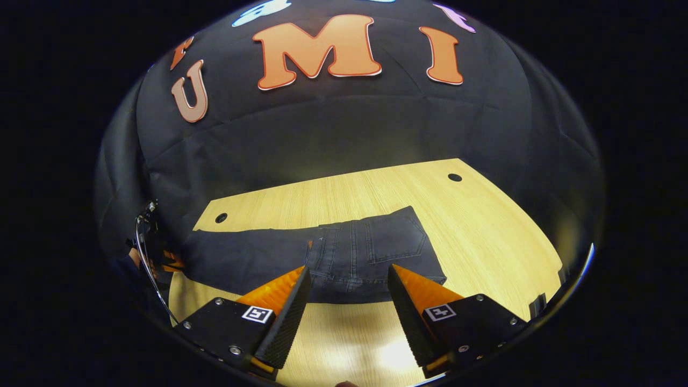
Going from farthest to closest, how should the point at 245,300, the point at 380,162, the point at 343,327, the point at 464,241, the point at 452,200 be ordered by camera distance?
the point at 380,162 → the point at 452,200 → the point at 464,241 → the point at 343,327 → the point at 245,300

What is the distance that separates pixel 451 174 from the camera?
0.526 m

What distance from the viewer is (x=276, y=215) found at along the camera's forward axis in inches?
19.36

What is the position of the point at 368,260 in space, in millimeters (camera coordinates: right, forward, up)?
(42, 291, -127)

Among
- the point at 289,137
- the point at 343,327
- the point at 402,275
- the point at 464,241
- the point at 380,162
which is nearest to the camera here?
the point at 402,275

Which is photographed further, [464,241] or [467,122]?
[467,122]

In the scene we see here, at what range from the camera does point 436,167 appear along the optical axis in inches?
22.62

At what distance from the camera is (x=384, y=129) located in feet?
1.639

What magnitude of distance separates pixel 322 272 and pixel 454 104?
0.680 metres

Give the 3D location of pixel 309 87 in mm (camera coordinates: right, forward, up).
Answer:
(-99, 380, 347)

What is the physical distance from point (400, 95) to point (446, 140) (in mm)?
272

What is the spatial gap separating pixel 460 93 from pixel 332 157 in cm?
53.7

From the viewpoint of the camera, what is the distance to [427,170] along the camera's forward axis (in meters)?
0.569

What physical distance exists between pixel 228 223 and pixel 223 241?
0.376ft

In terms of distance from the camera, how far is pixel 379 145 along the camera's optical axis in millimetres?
543

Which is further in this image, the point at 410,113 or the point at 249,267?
the point at 410,113

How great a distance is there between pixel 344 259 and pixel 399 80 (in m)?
0.547

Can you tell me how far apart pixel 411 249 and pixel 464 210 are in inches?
9.30

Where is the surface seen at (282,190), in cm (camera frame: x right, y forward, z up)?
(-22.7, 60.2, 3.4)

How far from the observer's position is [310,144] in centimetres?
51.8

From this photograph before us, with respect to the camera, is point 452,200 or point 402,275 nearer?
point 402,275

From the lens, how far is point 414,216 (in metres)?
0.361

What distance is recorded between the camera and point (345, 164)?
23.27 inches
